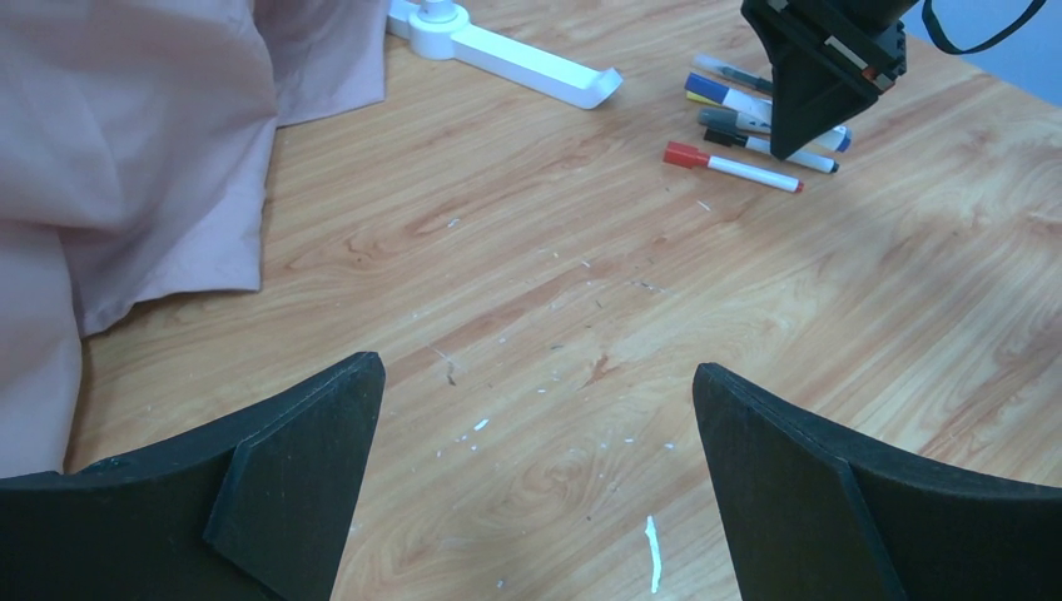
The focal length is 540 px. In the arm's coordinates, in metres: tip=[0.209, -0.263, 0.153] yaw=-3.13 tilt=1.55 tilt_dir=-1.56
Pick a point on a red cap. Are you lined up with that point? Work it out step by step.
Red cap: pixel (684, 155)
Where the gripper would land if lowered vertically: (534, 528)
Offset right in the picture ≈ 0.107 m
Offset up in the picture ≈ 0.271 m
Picture right, in the arm's axes = (cos(yaw), sin(yaw)) = (cos(-3.13), sin(-3.13)) = (-1.000, -0.012)
Picture up, in the arm's axes = (-sin(yaw), cos(yaw)) = (0.012, -1.000)
Move = offset right · picture right + offset up · picture up = 0.107 · (-1.000, -0.012) + 0.271 · (0.012, -1.000) = (-0.104, -0.272) m
New position = tip + move = (0.209, -0.263) + (-0.104, -0.272) = (0.105, -0.535) m
Length of the move = √((-0.104)² + (-0.272)²) = 0.291 m
Lined up (within 0.02 m)? 0.291 ≥ 0.02, so no
